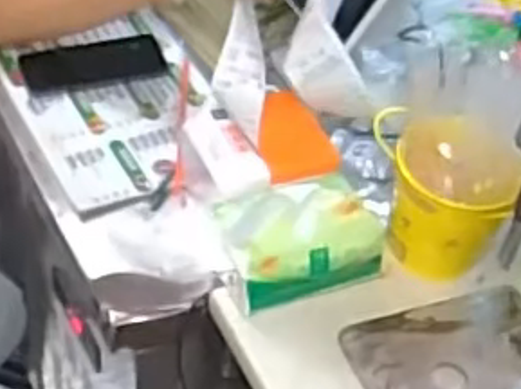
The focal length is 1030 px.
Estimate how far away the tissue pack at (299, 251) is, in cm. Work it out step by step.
Endpoints: (234, 265), (384, 220)
True span ≈ 13.8 cm
Span in pixels = sqrt((384 - 234)^2 + (265 - 220)^2) = 157 px
Depth = focal length * true span / span in pixels = 1030 * 13.8 / 157 = 90.5 cm
